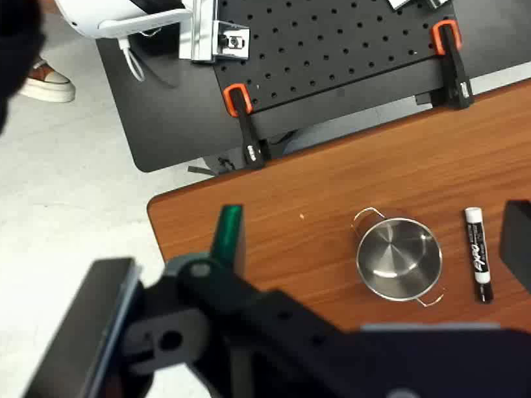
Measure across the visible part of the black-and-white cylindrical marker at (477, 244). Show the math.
Real size ≈ 12.7 cm
Opposite edges: (472, 207), (485, 303)
Apparent size = √((485 - 472)² + (303 - 207)²) = 97 px
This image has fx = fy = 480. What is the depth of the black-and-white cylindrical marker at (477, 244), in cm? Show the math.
Depth = focal length · real size / apparent size = 480 · 12.7 / 97 = 62.8 cm
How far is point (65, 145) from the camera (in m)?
1.526
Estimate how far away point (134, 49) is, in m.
0.646
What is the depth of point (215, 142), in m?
0.659
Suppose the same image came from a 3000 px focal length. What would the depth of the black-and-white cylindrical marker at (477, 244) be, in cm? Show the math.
Depth = focal length · real size / apparent size = 3000 · 12.7 / 97 = 392.8 cm
